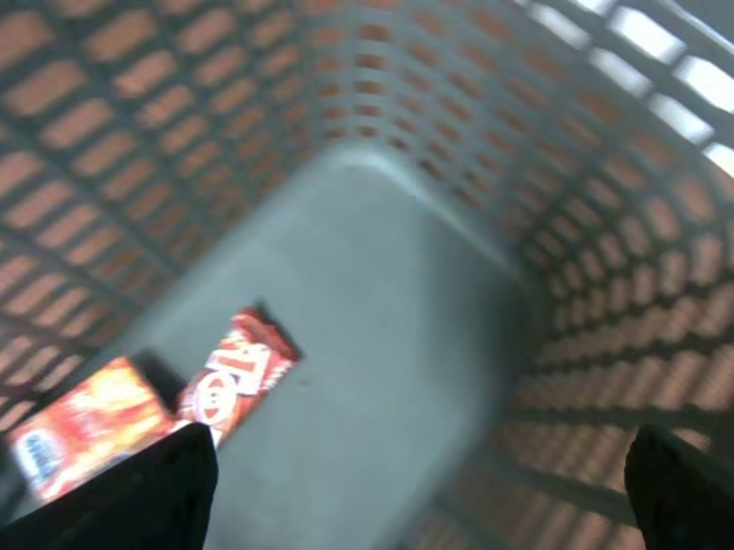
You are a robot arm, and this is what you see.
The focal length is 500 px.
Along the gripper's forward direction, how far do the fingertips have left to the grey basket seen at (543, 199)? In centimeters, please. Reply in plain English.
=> The approach depth from the fingertips to the grey basket seen at (543, 199) is about 24 centimeters.
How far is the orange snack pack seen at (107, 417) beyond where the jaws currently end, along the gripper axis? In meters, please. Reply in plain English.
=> The orange snack pack seen at (107, 417) lies ahead of the gripper tips, along the gripper axis, by 0.13 meters.
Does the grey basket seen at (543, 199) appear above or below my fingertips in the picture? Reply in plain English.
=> In the picture, the grey basket seen at (543, 199) is above the fingertips.
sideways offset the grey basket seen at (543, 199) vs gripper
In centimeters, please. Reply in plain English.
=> The horizontal offset in the image from the tool tip to the grey basket seen at (543, 199) is 8 centimeters right.
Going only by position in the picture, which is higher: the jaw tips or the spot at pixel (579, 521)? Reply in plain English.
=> In the picture, the jaw tips appear higher than the spot at pixel (579, 521).
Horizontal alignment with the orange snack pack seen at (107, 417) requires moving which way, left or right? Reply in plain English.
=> The side of the gripper that the orange snack pack seen at (107, 417) is on is the left.
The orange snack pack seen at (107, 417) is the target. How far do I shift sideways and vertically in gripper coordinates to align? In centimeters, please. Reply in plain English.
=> Aligning the claw with the orange snack pack seen at (107, 417) in the tool frame takes 16 centimeters left and 11 centimeters down.
